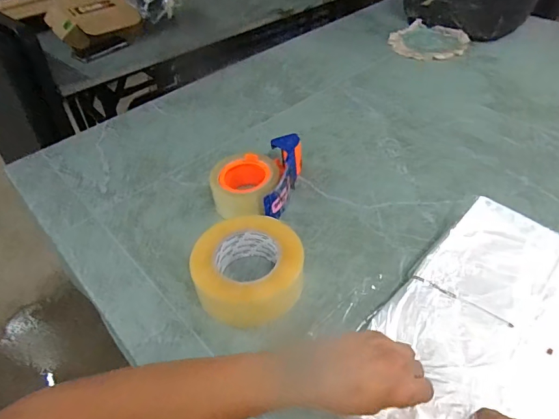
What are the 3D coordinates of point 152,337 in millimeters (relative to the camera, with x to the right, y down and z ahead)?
(-145, 147, 460)

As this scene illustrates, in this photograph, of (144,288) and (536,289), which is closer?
(536,289)

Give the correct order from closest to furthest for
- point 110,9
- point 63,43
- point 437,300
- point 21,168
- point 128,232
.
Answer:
point 437,300
point 128,232
point 21,168
point 63,43
point 110,9

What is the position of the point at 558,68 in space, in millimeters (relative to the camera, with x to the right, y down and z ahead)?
(623, -314, 894)

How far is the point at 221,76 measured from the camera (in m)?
0.923

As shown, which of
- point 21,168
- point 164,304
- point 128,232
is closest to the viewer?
point 164,304

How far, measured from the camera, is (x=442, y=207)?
0.590 m

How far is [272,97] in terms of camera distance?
0.852m

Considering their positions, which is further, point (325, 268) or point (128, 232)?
point (128, 232)

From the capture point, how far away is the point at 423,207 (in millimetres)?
592

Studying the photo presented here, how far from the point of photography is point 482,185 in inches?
24.35

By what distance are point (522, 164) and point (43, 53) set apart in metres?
1.352

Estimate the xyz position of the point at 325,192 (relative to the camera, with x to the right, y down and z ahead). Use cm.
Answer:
(7.2, -2.6, 62.5)

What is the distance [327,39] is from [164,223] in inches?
28.91

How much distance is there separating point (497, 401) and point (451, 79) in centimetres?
71.0

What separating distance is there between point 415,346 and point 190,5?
149.1cm

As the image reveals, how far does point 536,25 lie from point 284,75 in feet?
2.207

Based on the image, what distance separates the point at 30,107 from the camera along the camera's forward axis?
1271 mm

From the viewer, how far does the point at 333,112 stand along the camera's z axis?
79.7cm

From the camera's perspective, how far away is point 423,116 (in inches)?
30.12

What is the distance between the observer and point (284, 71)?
936mm

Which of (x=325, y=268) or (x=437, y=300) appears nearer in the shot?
(x=437, y=300)

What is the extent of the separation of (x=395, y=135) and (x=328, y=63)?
0.335 metres
